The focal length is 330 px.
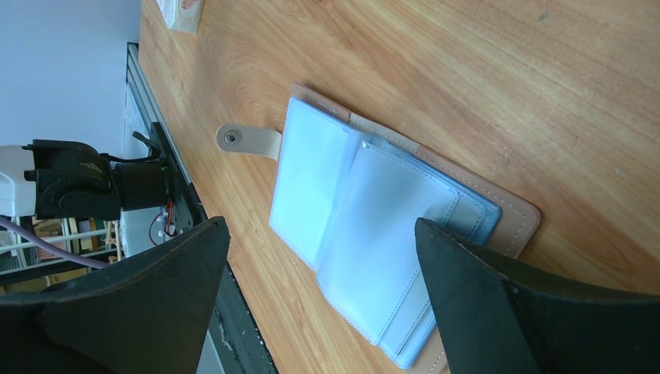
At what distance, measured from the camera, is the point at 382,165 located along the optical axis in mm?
162

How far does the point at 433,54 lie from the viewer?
5.73 inches

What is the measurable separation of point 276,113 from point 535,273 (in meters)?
0.202

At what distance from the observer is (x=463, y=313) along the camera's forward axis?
0.332 feet

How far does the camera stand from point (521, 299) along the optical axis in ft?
0.232

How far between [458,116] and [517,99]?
0.024 metres

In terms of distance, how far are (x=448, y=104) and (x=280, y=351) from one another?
24.7 cm

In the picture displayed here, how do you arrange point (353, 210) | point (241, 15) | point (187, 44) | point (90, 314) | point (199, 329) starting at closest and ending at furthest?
point (90, 314) < point (199, 329) < point (353, 210) < point (241, 15) < point (187, 44)

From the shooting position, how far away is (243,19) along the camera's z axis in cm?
27.1

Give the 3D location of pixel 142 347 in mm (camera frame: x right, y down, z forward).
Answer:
(-43, 38, 77)

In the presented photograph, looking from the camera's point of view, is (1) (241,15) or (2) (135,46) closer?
(1) (241,15)

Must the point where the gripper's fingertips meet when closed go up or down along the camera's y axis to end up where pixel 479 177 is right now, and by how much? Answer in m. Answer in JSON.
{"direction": "up", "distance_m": 0.021}

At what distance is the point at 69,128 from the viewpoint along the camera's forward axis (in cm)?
63.5

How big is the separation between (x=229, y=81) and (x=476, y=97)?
0.232 m

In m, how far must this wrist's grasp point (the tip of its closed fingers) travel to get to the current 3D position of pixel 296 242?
0.083

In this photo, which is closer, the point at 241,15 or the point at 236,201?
the point at 241,15

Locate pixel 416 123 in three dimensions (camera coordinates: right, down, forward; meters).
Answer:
(0.042, -0.029, 0.156)

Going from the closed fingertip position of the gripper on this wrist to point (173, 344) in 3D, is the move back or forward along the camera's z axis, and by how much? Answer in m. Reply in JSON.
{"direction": "back", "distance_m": 0.057}

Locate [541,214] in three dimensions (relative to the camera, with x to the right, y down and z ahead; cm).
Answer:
(7.8, 1.1, 12.0)

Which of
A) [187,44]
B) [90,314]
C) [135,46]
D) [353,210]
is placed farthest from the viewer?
[135,46]

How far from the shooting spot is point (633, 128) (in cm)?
9.9

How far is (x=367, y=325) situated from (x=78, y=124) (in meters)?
0.706

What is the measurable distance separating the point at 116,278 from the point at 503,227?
129mm

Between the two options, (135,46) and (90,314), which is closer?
(90,314)

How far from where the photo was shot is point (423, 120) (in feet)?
0.503

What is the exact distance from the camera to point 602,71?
10.2cm

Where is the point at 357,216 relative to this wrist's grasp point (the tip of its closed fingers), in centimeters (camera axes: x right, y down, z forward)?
(2.2, -0.2, 2.8)
